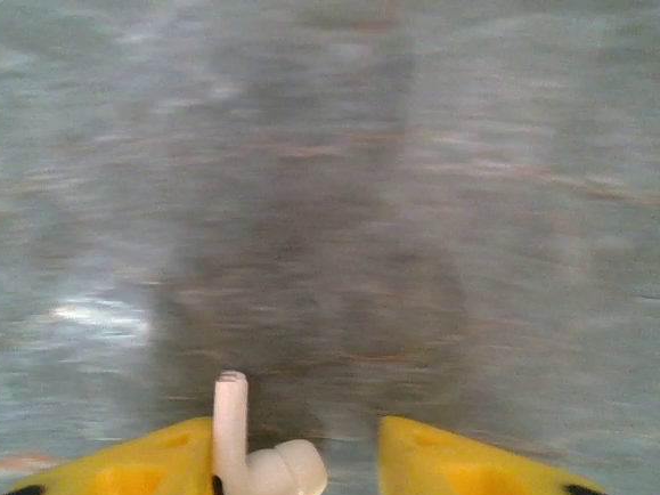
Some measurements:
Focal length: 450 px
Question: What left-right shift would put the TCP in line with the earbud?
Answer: left by 7mm

